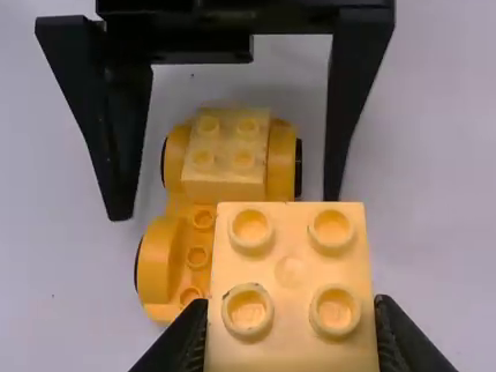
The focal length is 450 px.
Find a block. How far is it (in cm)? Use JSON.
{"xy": [292, 356], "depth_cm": 8.1}
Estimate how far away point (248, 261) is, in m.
0.090
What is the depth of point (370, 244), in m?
0.199
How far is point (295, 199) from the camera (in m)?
0.210
